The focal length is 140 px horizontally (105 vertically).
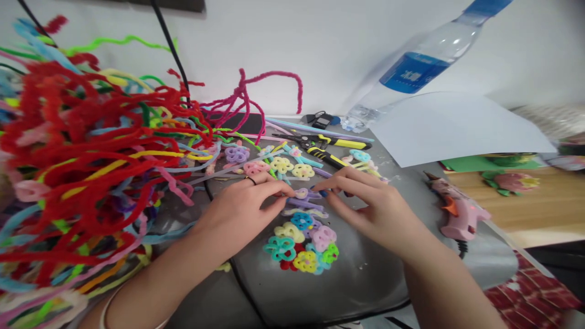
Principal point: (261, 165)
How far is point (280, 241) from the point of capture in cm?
17.4

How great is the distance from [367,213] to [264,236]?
133 mm

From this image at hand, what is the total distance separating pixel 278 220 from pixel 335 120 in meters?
0.316

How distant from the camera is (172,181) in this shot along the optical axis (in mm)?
156

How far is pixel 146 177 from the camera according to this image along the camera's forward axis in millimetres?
154

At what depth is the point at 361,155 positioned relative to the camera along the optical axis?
10.43 inches

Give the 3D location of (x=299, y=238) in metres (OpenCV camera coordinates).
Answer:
(0.048, 0.123, 0.180)

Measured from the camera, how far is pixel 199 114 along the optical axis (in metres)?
0.172

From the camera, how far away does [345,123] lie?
0.334 meters

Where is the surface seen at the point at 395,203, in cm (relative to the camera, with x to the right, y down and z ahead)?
(12.9, 4.9, 13.8)

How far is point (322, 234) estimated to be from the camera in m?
0.186

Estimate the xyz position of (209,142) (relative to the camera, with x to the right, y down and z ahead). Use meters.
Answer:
(-0.072, -0.042, 0.199)

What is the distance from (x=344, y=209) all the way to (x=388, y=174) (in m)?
0.188

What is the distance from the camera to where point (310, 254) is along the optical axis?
17.5 cm

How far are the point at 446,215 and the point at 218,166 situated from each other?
411 millimetres

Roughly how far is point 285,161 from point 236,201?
5.50 inches

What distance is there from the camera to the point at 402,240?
0.442 ft
